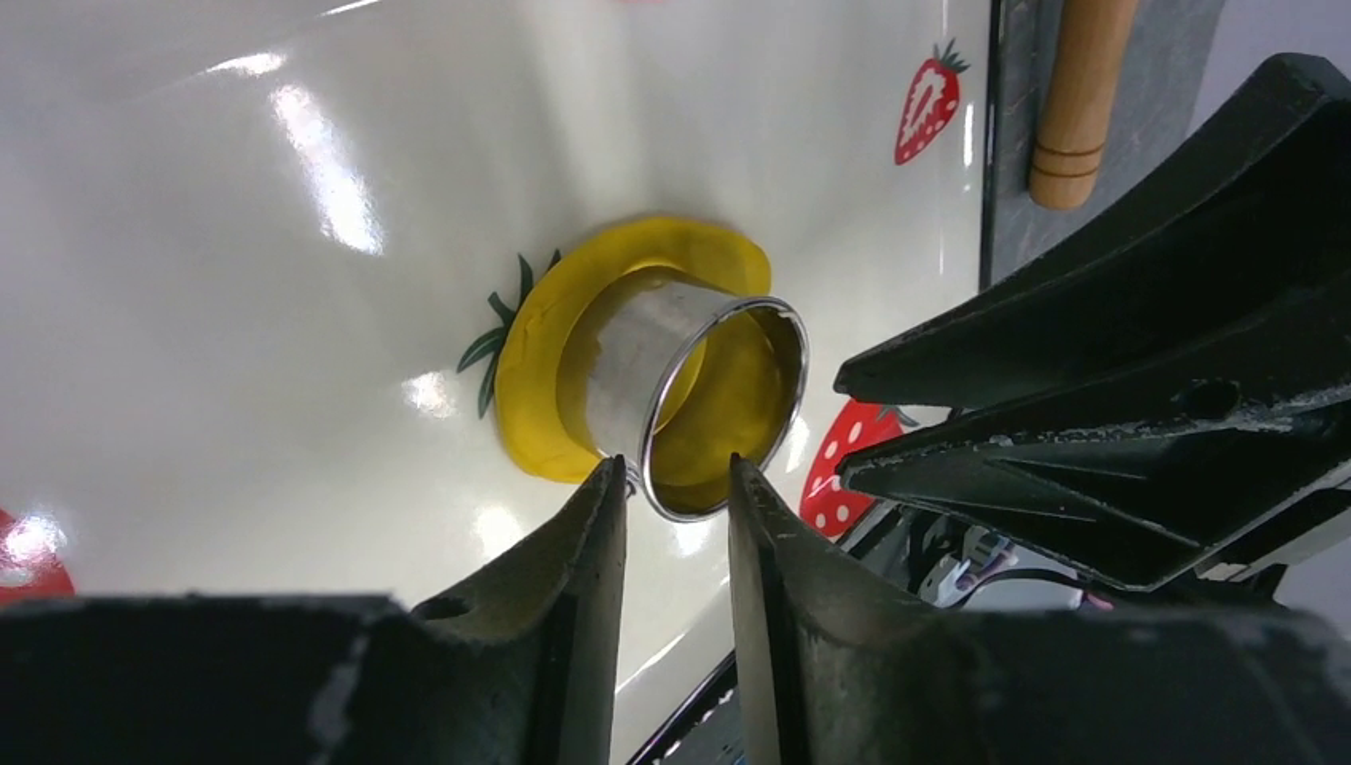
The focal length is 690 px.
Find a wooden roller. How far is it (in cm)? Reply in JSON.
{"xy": [1057, 195], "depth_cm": 32.9}
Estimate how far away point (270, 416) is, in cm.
13.5
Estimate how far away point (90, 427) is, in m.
0.116
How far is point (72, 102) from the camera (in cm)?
10.1
